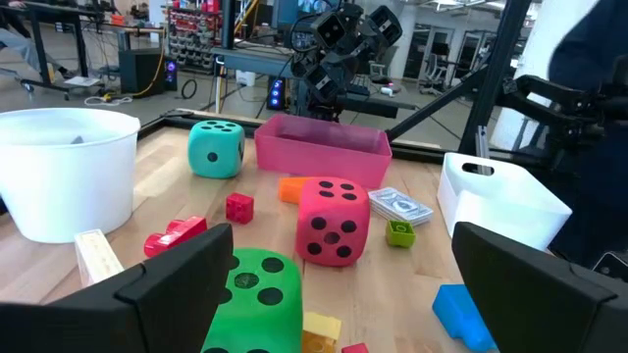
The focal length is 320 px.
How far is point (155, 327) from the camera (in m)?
0.065
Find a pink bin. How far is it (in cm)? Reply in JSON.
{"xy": [308, 147], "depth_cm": 55.1}
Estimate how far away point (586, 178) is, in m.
0.782
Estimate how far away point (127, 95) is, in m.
4.146
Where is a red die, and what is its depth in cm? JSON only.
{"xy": [335, 209], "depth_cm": 33.9}
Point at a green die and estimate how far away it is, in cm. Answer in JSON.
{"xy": [399, 230], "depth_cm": 42.1}
